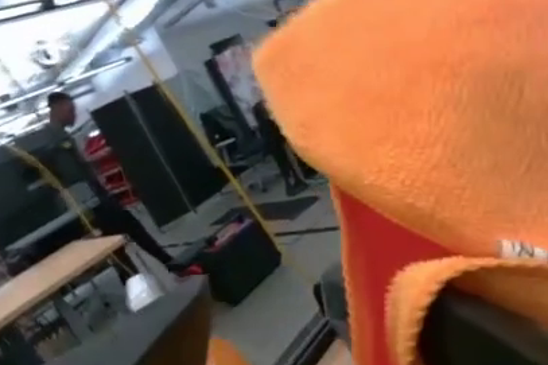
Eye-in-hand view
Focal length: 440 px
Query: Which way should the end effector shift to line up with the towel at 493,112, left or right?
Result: My answer: right.
